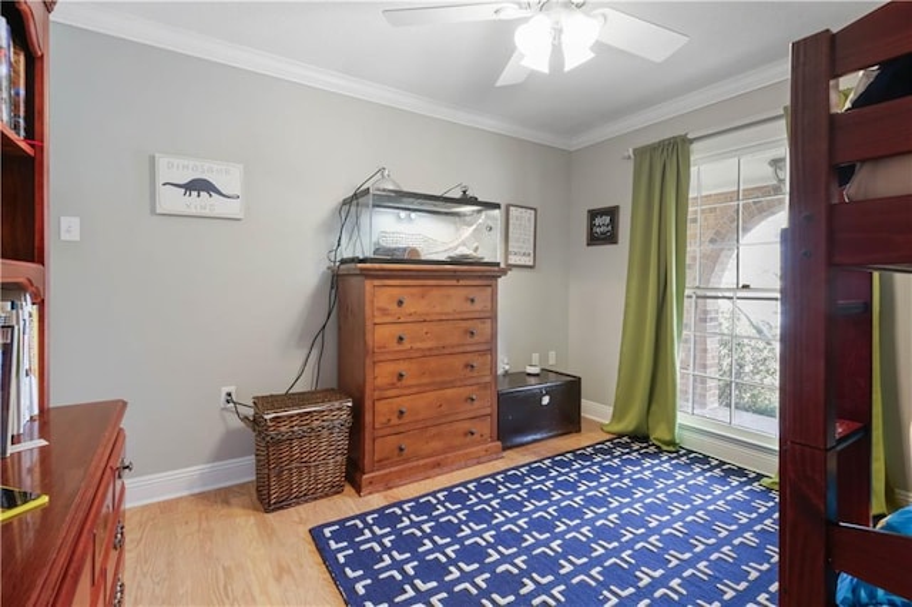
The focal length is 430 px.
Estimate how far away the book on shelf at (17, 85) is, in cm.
108.4
